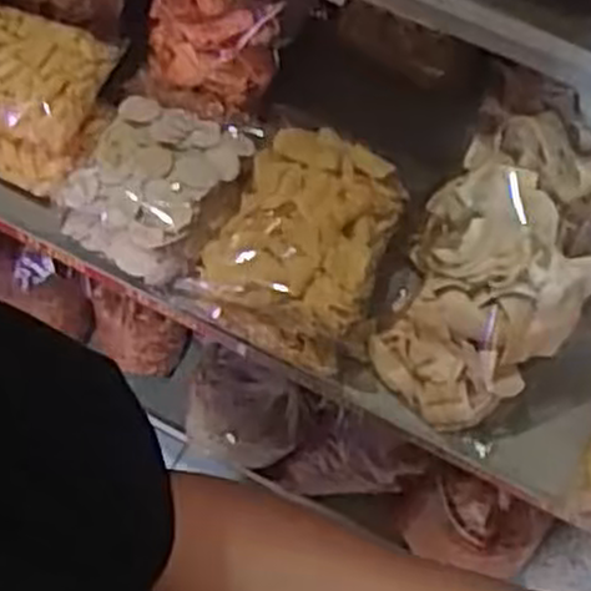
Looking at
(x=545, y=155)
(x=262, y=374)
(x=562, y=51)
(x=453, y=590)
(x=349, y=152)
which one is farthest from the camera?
(x=262, y=374)

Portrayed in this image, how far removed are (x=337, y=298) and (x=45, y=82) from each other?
38.0 cm

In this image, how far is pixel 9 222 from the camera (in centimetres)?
102.3

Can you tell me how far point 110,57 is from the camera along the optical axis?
101.5 cm

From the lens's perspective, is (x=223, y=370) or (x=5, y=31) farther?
(x=223, y=370)

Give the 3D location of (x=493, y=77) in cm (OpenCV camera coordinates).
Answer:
(21.7, -23.9, 108.5)

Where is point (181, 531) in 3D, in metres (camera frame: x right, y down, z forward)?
(-0.053, 0.110, 0.449)

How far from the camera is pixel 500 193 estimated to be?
0.906m

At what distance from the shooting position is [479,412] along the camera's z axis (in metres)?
0.950

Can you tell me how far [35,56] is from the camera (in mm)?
996

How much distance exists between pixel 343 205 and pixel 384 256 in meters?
0.088

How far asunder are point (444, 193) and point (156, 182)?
0.949 ft

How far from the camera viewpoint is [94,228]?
3.278 ft

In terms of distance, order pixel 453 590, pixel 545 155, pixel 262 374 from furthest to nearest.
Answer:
pixel 262 374, pixel 545 155, pixel 453 590

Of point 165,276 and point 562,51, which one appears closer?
point 562,51

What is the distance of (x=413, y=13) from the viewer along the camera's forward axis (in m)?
0.799

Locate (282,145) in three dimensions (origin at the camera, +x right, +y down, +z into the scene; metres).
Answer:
(-0.014, -0.154, 0.992)

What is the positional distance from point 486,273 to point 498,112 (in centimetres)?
15.5

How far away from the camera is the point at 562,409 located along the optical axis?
0.998 m

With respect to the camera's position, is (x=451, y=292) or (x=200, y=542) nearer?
(x=200, y=542)

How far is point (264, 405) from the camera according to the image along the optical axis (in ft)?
3.950

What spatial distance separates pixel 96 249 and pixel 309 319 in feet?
0.802

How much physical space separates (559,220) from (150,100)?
1.447 feet
